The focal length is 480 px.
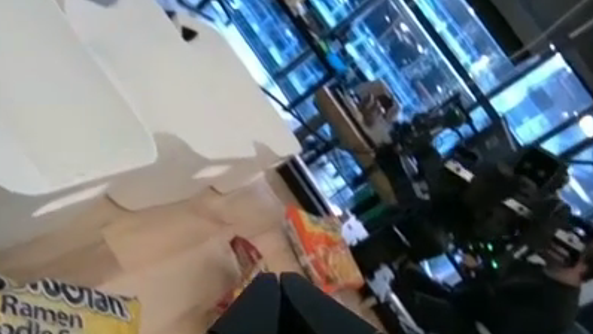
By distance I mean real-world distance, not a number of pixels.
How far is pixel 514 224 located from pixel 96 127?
486mm

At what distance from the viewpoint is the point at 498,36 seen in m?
4.359

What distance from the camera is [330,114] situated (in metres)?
2.160

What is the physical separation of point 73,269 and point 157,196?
109 millimetres

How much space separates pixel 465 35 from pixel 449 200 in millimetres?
4123

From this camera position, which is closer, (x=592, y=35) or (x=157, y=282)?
(x=157, y=282)

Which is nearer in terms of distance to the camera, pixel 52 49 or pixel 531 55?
pixel 52 49

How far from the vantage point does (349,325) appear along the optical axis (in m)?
0.076

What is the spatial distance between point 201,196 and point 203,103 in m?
0.096

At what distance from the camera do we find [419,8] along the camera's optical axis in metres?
4.464

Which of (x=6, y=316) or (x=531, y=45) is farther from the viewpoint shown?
(x=531, y=45)

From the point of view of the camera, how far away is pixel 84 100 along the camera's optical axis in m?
0.298

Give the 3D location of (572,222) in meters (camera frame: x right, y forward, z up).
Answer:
(0.314, 0.593, -0.066)

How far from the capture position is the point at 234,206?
56.1 cm

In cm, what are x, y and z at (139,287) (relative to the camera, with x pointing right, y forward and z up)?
(-11.0, 32.1, -8.4)

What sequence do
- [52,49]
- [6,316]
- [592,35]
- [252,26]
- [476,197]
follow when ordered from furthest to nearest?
[252,26]
[592,35]
[476,197]
[52,49]
[6,316]

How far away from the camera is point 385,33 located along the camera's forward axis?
4489 mm

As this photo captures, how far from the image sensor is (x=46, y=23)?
29.9cm

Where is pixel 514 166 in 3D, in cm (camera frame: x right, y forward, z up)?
(26.6, 63.5, -0.1)

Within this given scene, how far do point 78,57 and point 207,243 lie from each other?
21.2 centimetres

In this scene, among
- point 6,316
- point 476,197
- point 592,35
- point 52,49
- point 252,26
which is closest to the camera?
point 6,316

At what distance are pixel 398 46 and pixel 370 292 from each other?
13.087ft

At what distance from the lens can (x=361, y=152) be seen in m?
2.091
